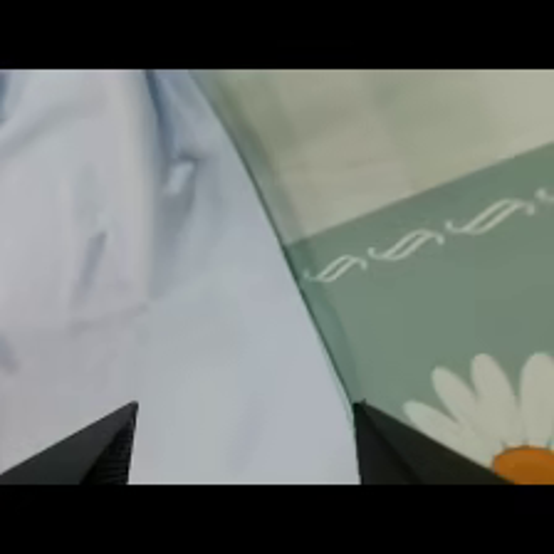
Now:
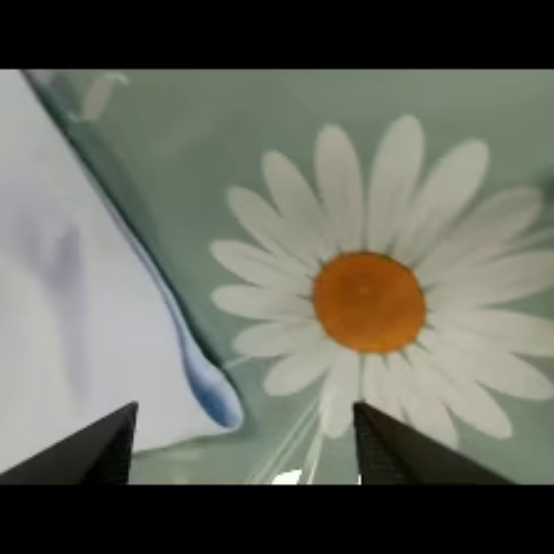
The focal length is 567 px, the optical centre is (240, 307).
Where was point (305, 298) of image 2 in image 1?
hidden
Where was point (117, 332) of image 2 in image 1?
[266, 439]
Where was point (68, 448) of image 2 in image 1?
on the gripper
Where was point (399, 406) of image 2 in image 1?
out of view
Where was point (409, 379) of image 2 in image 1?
out of view
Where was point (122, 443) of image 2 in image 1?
on the gripper
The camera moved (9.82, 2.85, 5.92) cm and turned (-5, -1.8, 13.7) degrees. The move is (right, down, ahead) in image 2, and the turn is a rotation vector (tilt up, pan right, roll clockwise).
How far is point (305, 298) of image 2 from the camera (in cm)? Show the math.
Same point in image 1: hidden, so can't triangulate
Estimated depth ≈ 21.0 cm
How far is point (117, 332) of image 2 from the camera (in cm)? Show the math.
Same point in image 1: (266, 439)
Lens distortion: small
With the camera's turn undone = (266, 439) rotated by (5, 1.8, -13.7) degrees = (308, 377)
Shift in x = 308 - 117 = 191 px
Pixels from centre = 308 - 240 = 68 px
Depth = (focal length * move right - pixels from centre * move ahead) / shift = (567 * 9.82 - 68 * 5.92) / 191 = (5567.94 - 402.56) / 191 = 5165.38 / 191 = 27.0 cm
